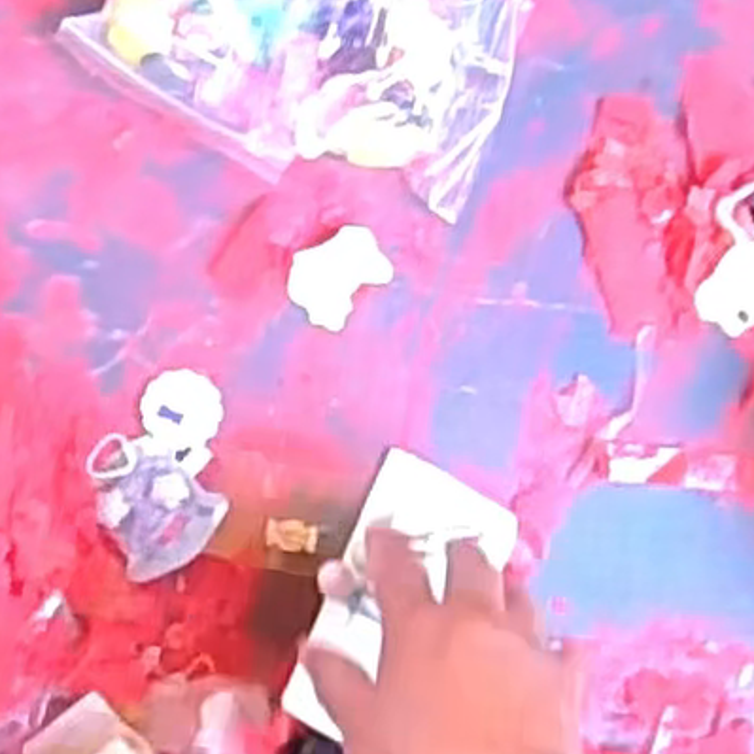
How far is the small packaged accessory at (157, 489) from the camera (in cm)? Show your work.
Edges: (152, 378), (162, 578)
True span ≈ 8.6 cm
Apparent span = √((162 − 152)² + (578 − 378)²) = 200 px
Focal length ≈ 1310 px
Depth = focal length × true span / apparent span = 1310 × 8.6 / 200 = 56.3 cm
